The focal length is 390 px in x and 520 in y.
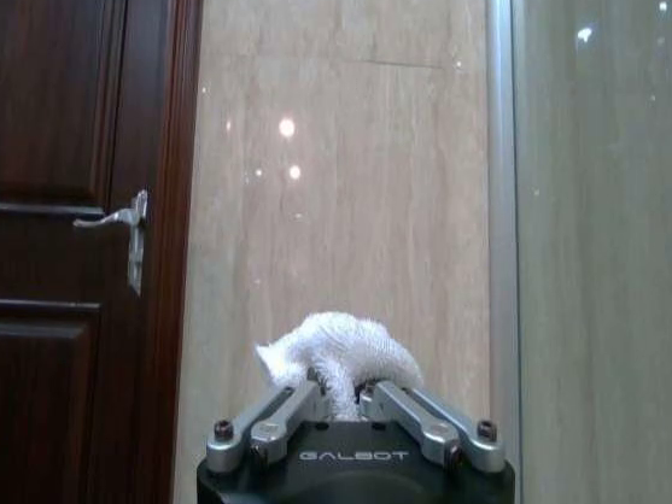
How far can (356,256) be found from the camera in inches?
25.89

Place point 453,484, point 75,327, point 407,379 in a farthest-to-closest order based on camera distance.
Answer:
point 75,327 > point 407,379 > point 453,484

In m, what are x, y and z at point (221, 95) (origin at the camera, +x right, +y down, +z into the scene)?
(-0.197, -0.203, 0.667)

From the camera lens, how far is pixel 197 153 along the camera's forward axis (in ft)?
2.145

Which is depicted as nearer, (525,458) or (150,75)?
(525,458)

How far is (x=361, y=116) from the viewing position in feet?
2.239

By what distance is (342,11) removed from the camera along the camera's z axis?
0.699 meters

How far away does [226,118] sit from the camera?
0.664 m

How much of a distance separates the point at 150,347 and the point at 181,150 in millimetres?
244

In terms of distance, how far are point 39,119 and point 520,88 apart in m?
0.891

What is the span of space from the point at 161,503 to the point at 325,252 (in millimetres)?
382

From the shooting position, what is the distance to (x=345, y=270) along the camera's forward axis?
25.73 inches

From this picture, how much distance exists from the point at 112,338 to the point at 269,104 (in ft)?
1.419

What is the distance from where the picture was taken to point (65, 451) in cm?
68.5

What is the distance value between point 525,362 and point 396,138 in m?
0.345

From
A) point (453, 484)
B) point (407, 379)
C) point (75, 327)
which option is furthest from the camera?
point (75, 327)

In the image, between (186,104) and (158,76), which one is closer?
(186,104)

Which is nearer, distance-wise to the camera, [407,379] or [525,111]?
[407,379]

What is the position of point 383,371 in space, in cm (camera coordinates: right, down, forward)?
(2.3, 4.4, 19.5)

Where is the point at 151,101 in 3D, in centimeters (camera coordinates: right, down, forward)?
(-36.2, -22.2, 75.4)

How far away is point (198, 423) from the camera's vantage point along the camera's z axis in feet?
2.008

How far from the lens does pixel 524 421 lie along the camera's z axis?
0.618m

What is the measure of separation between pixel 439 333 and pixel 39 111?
2.675ft
